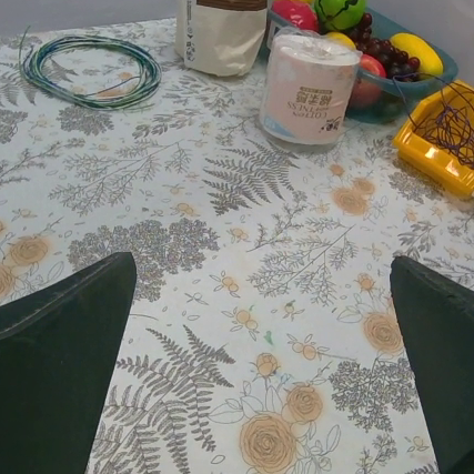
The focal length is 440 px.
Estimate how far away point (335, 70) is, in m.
0.492
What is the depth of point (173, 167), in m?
0.473
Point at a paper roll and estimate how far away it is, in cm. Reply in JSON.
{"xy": [312, 71], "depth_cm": 48.8}
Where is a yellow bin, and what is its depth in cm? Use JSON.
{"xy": [433, 160], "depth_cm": 56.0}
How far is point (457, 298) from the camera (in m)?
0.101
